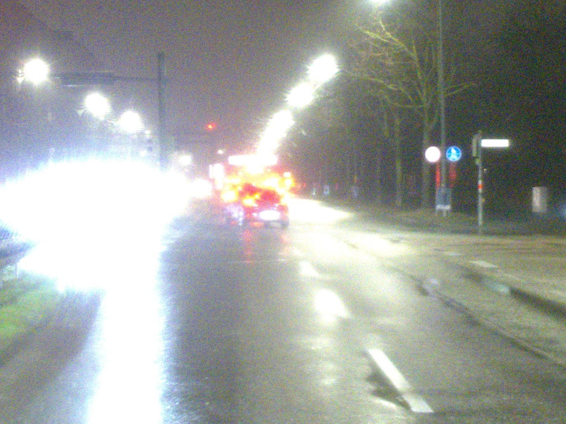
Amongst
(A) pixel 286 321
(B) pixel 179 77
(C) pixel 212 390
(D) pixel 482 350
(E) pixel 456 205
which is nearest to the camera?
(C) pixel 212 390

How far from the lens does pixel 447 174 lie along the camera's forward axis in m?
53.0

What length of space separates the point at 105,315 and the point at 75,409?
5.82 m

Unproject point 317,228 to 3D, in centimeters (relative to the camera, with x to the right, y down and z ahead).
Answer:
(119, 55, 4232)

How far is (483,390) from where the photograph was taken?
31.2 ft

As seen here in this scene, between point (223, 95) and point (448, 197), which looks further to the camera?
point (448, 197)

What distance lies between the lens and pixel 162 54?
138 feet

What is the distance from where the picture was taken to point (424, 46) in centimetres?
5792

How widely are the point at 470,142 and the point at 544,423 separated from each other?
45211 mm

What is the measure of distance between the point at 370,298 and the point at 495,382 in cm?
697

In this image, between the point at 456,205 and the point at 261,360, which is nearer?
the point at 261,360

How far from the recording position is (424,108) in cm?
5747

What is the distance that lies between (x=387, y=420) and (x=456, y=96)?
45496mm

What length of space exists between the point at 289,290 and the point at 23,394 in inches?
350

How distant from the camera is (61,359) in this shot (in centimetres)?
1109

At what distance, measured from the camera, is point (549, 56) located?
74288mm

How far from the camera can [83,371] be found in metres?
10.3

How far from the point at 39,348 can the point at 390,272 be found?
10680 millimetres

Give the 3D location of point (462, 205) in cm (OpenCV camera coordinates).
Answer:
(766, -28, 5282)

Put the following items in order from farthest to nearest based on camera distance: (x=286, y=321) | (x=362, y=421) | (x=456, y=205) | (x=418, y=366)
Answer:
1. (x=456, y=205)
2. (x=286, y=321)
3. (x=418, y=366)
4. (x=362, y=421)

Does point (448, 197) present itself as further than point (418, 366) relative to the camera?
Yes

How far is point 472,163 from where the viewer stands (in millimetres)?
52777

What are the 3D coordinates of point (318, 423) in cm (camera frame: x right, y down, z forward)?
(24, 139, 818)
